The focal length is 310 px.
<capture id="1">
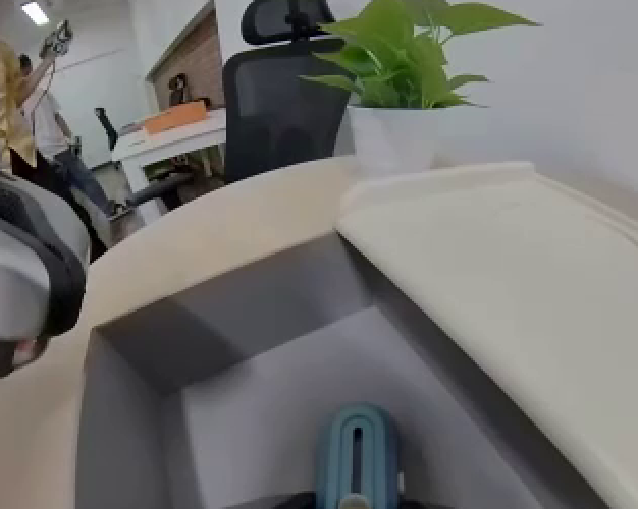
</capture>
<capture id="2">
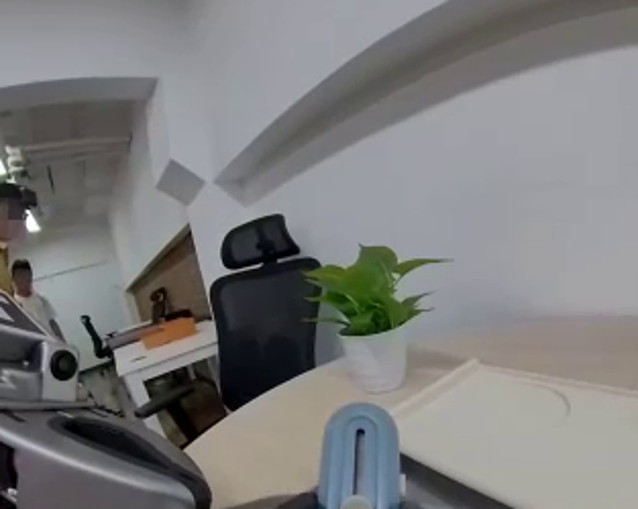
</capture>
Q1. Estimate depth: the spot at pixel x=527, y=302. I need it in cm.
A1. 66.7

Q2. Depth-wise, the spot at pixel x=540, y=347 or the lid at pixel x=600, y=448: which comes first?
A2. lid at pixel x=600, y=448

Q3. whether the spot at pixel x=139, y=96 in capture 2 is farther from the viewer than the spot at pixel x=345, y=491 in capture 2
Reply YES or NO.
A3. YES

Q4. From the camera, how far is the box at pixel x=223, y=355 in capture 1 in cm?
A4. 15.5

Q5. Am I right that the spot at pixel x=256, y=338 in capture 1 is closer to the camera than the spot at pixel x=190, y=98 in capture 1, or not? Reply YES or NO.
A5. YES

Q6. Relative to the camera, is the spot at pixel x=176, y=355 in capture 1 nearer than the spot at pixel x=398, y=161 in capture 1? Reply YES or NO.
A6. YES

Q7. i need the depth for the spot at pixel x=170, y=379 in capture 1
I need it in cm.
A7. 14.7

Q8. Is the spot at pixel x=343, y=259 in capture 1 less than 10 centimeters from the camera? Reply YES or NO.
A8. NO

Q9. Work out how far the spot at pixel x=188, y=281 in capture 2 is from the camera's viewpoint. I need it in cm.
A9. 288.6

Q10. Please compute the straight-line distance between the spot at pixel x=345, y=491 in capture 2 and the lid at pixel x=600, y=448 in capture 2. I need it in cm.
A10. 16.5

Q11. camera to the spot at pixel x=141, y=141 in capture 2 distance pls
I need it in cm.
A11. 299.0

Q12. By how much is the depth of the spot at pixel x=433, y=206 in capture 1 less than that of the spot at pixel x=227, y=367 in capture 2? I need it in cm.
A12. 105.7

